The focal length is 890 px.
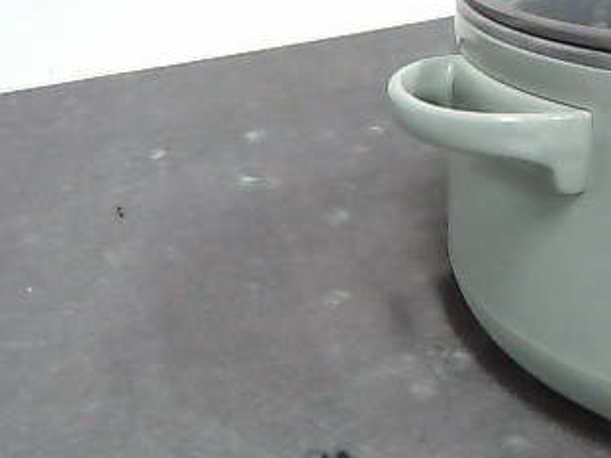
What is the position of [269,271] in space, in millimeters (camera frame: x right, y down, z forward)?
(-18, 21, 442)

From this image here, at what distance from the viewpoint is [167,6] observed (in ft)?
2.546

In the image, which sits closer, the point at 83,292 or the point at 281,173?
the point at 83,292

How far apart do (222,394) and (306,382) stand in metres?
0.034

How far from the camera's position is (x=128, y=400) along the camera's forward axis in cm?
36.0

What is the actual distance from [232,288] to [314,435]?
0.403 feet

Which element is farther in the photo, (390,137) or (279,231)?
(390,137)

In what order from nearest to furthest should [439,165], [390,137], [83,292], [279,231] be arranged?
[83,292] → [279,231] → [439,165] → [390,137]

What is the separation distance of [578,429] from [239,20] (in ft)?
1.866

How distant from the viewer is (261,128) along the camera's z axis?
625 millimetres

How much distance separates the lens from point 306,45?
79.4 cm

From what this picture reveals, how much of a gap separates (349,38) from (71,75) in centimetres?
24.3

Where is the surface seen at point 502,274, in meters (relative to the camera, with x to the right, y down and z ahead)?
(0.067, 0.016, 0.303)

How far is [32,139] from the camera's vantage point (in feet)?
2.159

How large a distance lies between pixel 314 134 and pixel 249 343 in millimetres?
247

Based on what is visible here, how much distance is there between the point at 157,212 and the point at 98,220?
34 mm

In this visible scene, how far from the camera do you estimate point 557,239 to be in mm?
268

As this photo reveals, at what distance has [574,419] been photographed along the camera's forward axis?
12.43 inches

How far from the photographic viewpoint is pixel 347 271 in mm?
433

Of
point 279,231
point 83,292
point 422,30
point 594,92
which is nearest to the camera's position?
point 594,92

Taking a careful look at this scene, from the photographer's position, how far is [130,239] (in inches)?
19.40

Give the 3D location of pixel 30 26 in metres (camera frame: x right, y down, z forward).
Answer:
(-0.226, -0.166, 0.756)

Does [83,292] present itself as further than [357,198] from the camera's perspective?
No
